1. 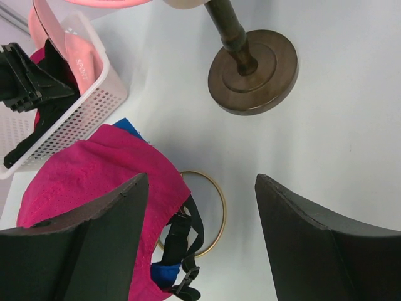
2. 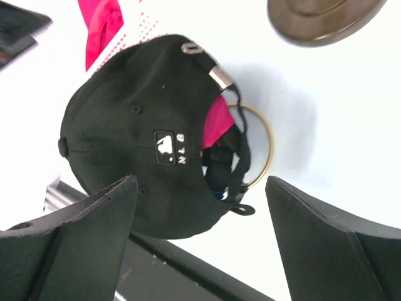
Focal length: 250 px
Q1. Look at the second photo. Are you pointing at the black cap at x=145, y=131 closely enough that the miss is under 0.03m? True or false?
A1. False.

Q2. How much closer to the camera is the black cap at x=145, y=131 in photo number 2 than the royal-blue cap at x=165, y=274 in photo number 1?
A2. 0.041m.

